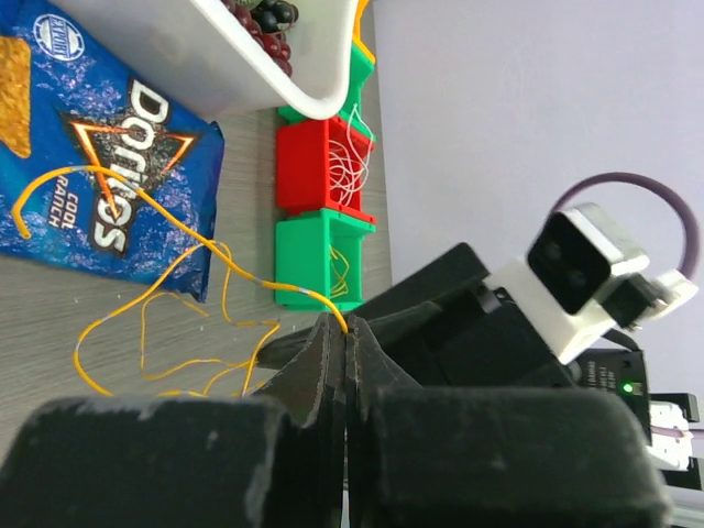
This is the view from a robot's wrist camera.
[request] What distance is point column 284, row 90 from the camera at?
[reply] 31.6 cm from the camera.
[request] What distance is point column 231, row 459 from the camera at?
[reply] 3.1 cm from the camera.
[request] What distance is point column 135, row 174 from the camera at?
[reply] 33.7 cm from the camera.
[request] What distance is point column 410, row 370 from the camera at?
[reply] 22.4 cm from the camera.
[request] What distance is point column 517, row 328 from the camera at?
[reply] 21.0 cm from the camera.
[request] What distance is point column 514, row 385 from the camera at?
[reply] 19.6 cm from the camera.
